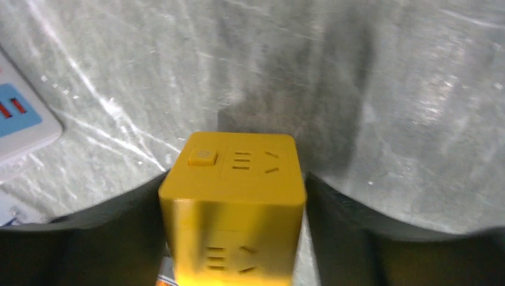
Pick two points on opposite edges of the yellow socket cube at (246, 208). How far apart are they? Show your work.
True size ≈ 5.6 cm
Edge pixels: (161, 208), (304, 208)
Size in pixels = 304 - 161 = 143 px
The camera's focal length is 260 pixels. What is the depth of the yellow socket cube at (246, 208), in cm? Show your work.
Depth = focal length * true size / size in pixels = 260 * 5.6 / 143 = 10.2 cm
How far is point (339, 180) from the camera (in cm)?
15.2
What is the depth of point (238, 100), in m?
0.15
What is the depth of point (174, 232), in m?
0.11
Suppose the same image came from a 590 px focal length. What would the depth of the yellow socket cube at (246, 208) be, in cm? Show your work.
Depth = focal length * true size / size in pixels = 590 * 5.6 / 143 = 23.1 cm
